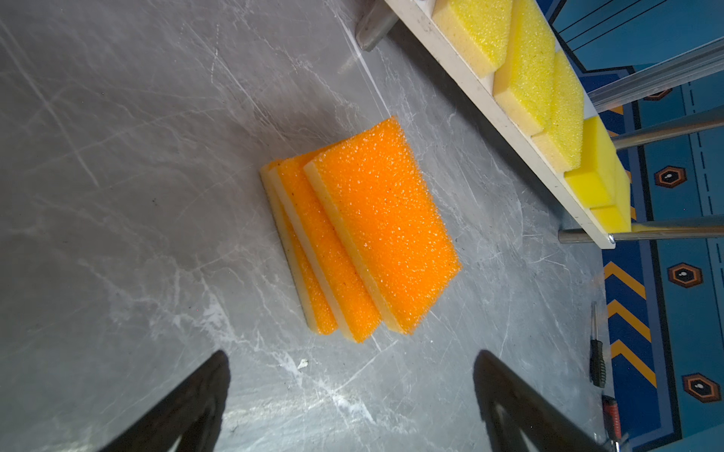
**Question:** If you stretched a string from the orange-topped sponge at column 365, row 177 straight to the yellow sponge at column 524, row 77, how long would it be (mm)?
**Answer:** It comes to 193 millimeters.

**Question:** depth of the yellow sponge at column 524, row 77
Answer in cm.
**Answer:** I'd say 22.8 centimeters.

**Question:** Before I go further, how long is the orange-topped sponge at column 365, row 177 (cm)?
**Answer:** 11.3 centimeters, roughly.

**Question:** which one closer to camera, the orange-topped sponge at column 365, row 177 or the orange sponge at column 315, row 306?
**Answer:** The orange-topped sponge is nearer the lens.

